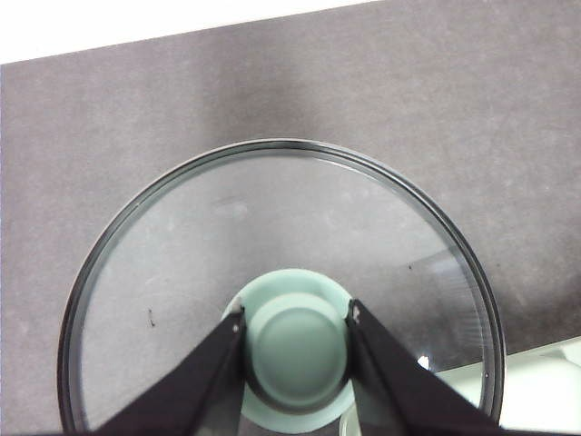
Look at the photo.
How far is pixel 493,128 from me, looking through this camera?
Approx. 417 mm.

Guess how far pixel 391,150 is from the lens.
Approx. 406 mm.

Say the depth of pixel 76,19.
Approx. 388 mm.

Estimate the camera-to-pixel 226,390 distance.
Approx. 94 mm.

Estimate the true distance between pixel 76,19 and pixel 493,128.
Approx. 416 mm.

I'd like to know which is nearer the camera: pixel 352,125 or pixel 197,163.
Pixel 197,163.

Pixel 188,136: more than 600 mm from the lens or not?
No.

